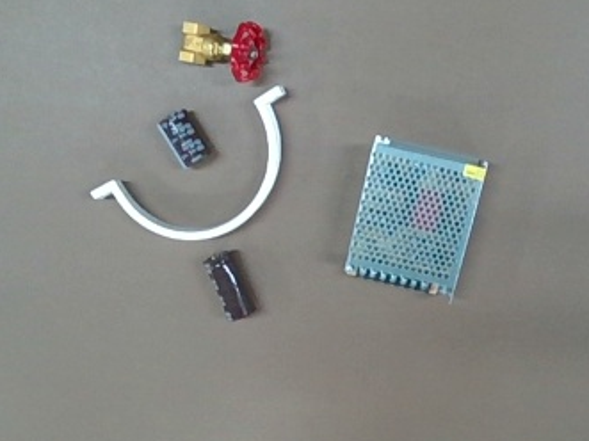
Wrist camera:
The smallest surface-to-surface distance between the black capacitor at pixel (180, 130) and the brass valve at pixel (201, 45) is 38 millimeters.
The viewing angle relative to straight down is 10°.
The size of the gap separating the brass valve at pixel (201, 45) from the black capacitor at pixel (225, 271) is 153 millimeters.
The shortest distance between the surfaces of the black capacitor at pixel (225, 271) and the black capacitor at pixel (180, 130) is 84 millimeters.
